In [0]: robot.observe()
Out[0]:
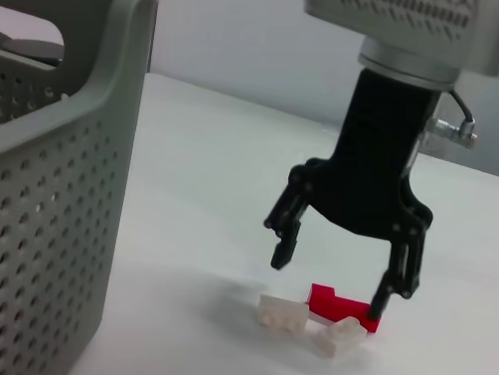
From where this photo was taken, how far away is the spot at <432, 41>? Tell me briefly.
262 millimetres.
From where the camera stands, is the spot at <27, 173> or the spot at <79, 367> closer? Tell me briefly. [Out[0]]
The spot at <27, 173> is closer.
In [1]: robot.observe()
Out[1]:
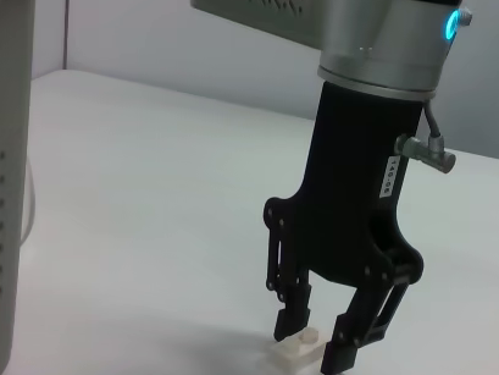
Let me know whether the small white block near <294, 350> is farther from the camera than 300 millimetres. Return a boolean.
true
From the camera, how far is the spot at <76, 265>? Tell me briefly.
Depth: 459 millimetres.
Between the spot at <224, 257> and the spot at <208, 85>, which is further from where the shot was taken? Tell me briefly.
The spot at <208, 85> is deeper.
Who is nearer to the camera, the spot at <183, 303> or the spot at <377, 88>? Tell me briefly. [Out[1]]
The spot at <377, 88> is in front.
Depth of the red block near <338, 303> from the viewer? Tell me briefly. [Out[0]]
Depth: 397 millimetres.
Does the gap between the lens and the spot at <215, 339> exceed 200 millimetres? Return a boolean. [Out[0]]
true
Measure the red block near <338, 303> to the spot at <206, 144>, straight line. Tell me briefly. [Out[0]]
Estimated: 296 millimetres.
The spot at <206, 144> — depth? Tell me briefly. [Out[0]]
Somewhere near 647 millimetres.
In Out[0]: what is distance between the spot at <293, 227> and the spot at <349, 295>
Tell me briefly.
About 81 millimetres apart.
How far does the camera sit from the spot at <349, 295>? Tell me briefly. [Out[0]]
The spot at <349, 295> sits about 434 millimetres away.
